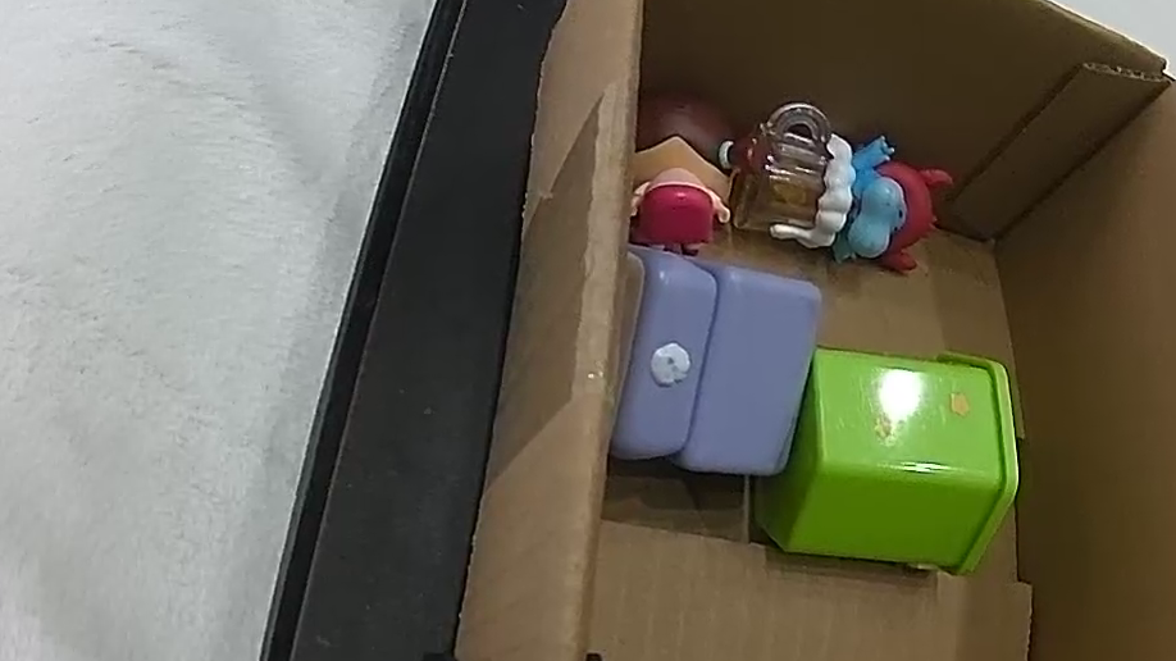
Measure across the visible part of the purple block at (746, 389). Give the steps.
Actual size ≈ 3.8 cm
Opposite edges: (736, 473), (761, 272)
Size in pixels = √((761 - 736)² + (473 - 272)²) = 203 px
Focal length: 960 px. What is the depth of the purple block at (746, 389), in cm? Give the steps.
Distance from the camera = focal length · actual size / size in pixels = 960 · 3.8 / 203 = 18.0 cm
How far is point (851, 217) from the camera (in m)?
0.21
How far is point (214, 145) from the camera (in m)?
0.22
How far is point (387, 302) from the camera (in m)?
0.21
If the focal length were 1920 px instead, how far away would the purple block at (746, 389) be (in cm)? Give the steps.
Distance from the camera = focal length · actual size / size in pixels = 1920 · 3.8 / 203 = 35.9 cm
